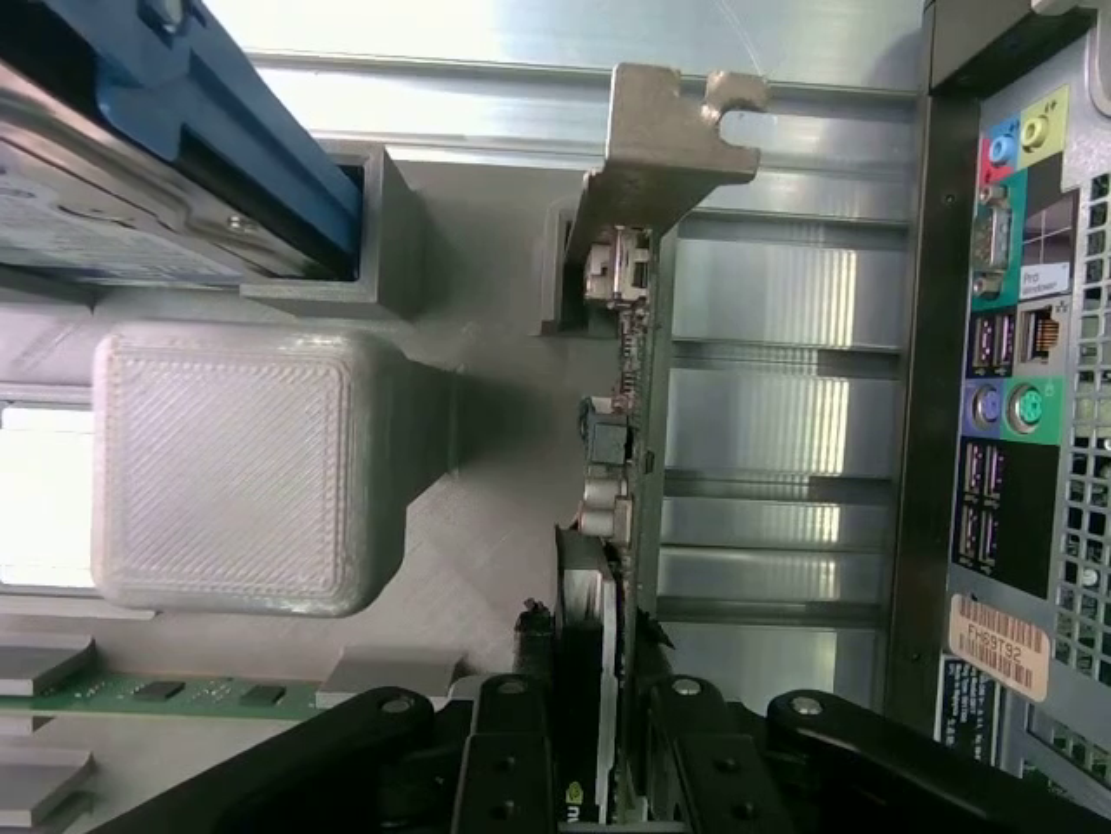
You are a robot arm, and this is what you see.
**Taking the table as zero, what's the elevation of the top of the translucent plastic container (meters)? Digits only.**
0.143

